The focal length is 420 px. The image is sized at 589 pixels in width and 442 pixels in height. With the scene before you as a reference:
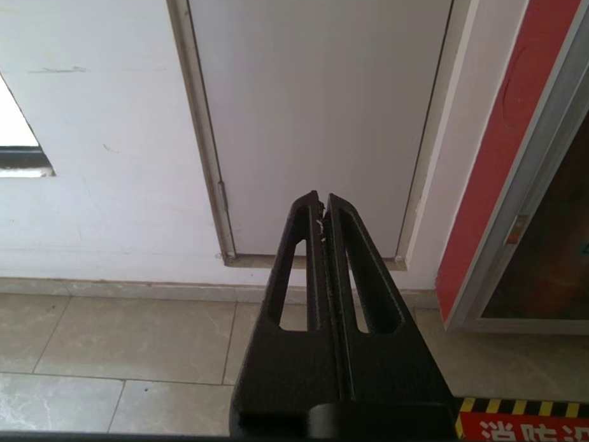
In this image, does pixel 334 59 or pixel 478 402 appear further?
pixel 478 402

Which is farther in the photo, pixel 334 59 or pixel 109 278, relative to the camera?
pixel 109 278

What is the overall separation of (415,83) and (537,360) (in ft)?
2.973

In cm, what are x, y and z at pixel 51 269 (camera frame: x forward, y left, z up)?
(138.7, 81.4, -16.4)

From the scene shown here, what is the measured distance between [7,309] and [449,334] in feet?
4.878

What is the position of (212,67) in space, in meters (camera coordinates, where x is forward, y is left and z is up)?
(0.893, 0.173, 0.326)

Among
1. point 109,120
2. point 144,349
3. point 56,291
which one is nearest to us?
point 109,120

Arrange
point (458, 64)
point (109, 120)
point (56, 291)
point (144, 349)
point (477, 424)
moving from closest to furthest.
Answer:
point (458, 64) → point (109, 120) → point (477, 424) → point (144, 349) → point (56, 291)

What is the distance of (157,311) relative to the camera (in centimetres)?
139.3

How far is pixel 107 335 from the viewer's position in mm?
1335

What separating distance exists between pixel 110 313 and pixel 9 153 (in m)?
0.584

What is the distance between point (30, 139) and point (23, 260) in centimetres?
48.9

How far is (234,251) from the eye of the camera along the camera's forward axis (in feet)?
4.262

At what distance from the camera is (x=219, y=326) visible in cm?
134.7

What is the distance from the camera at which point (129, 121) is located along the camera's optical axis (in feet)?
3.165

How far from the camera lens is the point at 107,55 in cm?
86.0

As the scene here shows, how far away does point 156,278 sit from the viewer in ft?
4.491

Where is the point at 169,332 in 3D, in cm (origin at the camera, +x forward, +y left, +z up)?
(133.2, 40.0, -35.8)

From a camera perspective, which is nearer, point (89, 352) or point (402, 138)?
point (402, 138)

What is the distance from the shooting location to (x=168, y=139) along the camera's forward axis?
992 mm

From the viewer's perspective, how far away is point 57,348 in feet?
4.312

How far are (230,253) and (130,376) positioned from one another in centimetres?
47.0

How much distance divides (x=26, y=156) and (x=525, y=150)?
3.866 feet
